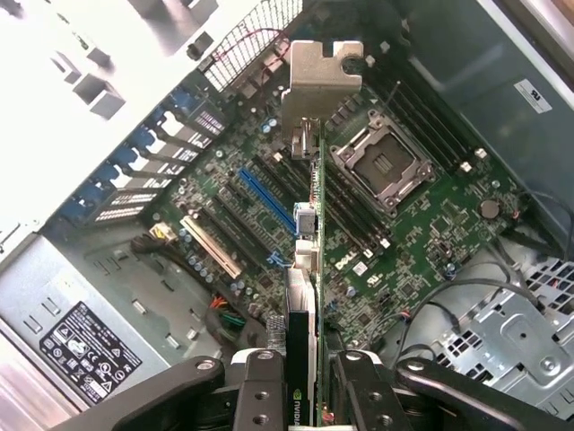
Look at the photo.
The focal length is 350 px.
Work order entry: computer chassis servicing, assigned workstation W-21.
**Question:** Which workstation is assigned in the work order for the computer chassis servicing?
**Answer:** Workstation W-21

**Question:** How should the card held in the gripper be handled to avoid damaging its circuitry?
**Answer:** Hold it gently by its edges

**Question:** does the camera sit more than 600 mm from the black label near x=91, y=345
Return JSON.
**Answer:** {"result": false}

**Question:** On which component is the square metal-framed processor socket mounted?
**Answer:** On the green motherboard

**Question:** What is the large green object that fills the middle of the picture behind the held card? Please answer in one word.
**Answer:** Motherboard

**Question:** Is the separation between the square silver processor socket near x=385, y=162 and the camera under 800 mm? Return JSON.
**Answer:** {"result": true}

